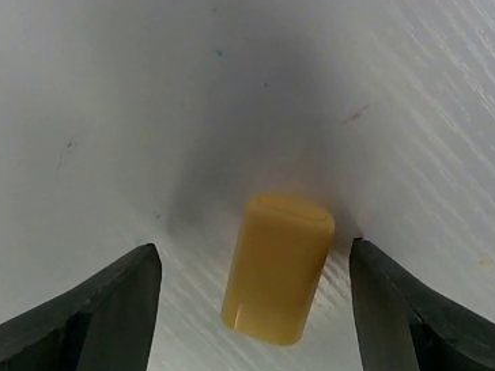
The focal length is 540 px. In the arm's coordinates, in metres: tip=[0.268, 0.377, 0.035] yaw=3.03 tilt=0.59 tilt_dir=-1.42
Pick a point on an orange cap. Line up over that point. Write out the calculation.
Orange cap: at (278, 267)
Where the gripper would land: (254, 254)
Error right in the picture ≈ 0.008 m
Error up in the picture ≈ 0.001 m
Picture right, in the arm's axes = (cos(yaw), sin(yaw)) = (cos(3.03), sin(3.03)) = (-0.994, 0.111)
Picture up, in the arm's axes = (-sin(yaw), cos(yaw)) = (-0.111, -0.994)
Move = error right × picture right + error up × picture up = 0.008 × (-0.994, 0.111) + 0.001 × (-0.111, -0.994) = (-0.008, 0.000) m
Target = tip + move = (0.268, 0.377) + (-0.008, 0.000) = (0.260, 0.377) m
Length of the move = √((-0.008)² + 0.000²) = 0.008 m
Already lined up (within 0.02 m)? 0.008 < 0.02, so yes
